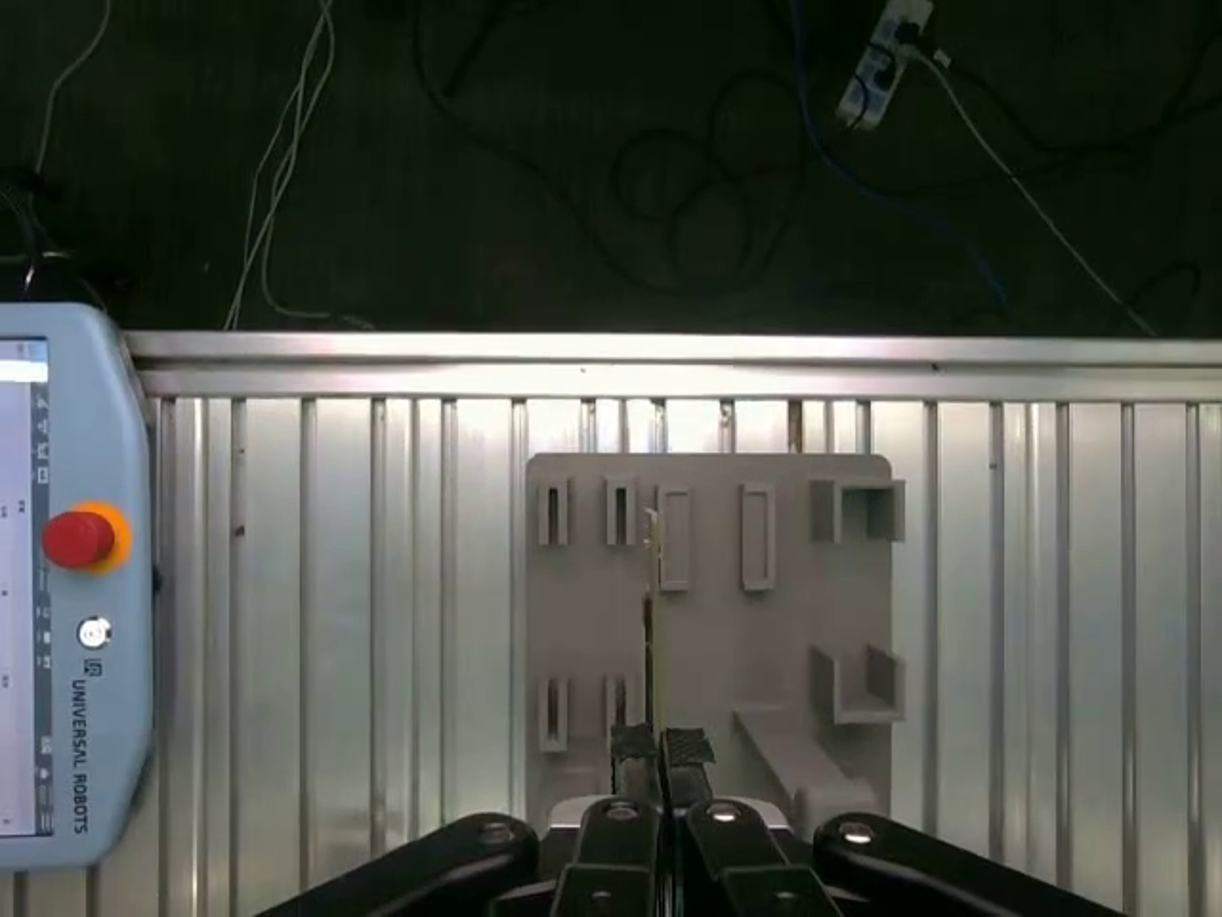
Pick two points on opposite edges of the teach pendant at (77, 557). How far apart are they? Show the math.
Physical span ≈ 29.3 cm
Endpoints: (77, 304), (77, 866)
Span in pixels = 866 - 304 = 562 px
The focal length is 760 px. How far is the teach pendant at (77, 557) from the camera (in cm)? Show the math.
Depth = focal length · physical span / span in pixels = 760 · 29.3 / 562 = 39.6 cm
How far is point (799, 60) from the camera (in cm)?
127.5
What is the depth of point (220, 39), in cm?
126.0
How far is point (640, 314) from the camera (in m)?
1.257
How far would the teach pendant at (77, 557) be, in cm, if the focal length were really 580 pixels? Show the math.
Depth = focal length · physical span / span in pixels = 580 · 29.3 / 562 = 30.2 cm
